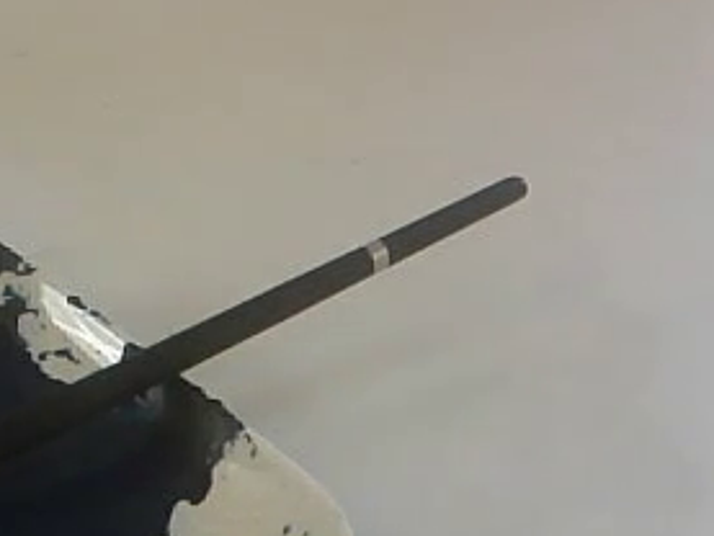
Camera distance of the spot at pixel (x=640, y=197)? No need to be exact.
50 centimetres
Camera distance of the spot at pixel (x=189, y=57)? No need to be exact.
62 centimetres
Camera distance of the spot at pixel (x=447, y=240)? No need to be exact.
47 centimetres
